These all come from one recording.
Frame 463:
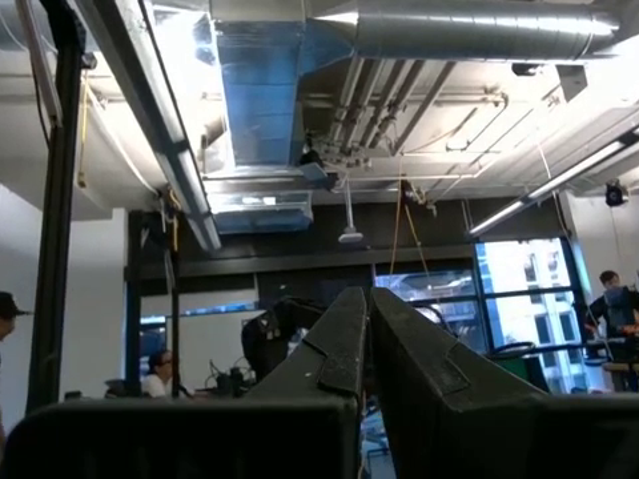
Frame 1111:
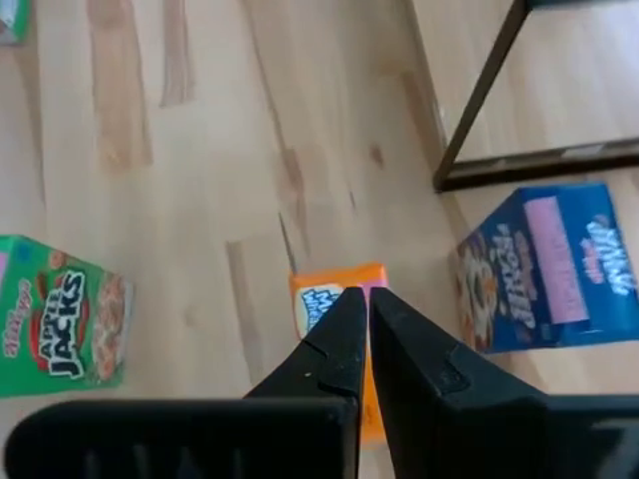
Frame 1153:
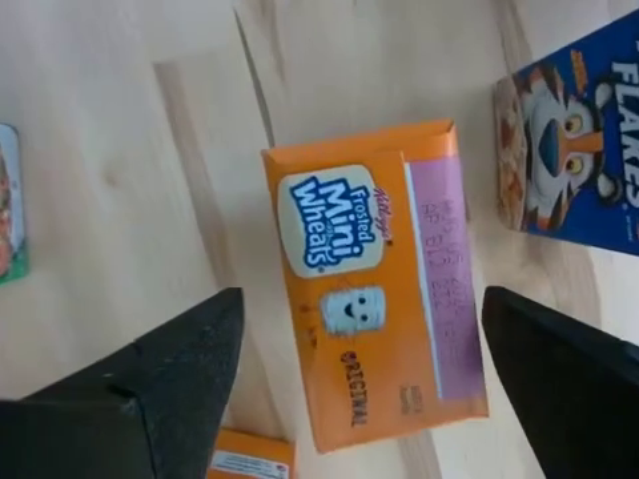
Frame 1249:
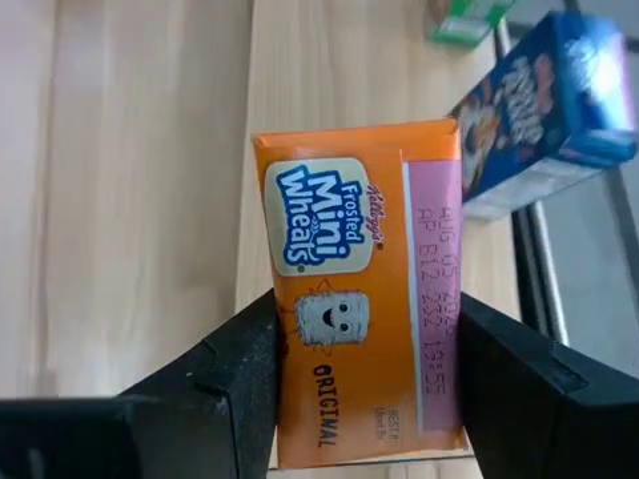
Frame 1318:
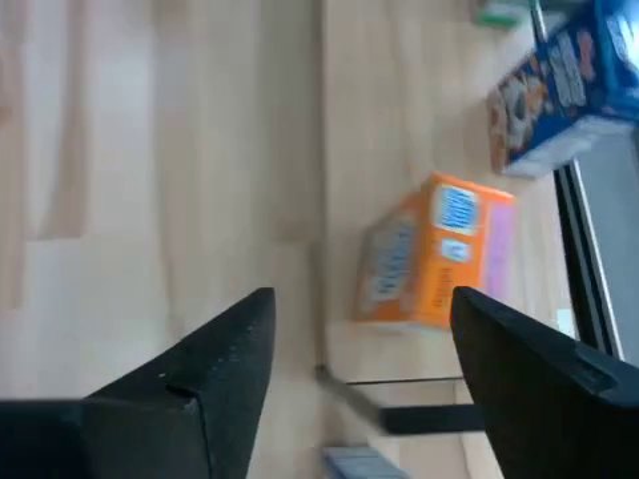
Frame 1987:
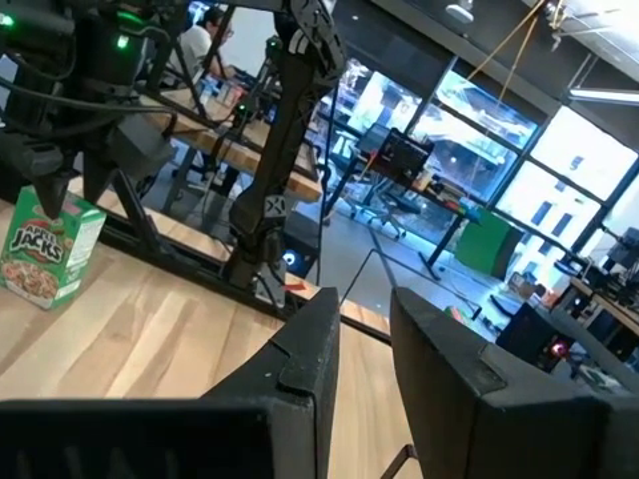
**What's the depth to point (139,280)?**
0.62 metres

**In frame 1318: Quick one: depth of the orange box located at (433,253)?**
0.20 metres

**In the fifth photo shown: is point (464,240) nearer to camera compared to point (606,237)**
Yes

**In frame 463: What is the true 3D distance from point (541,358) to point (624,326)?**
1.15 metres

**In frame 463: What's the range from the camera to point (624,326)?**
3.56 metres

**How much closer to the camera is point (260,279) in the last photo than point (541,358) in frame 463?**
3.86 metres

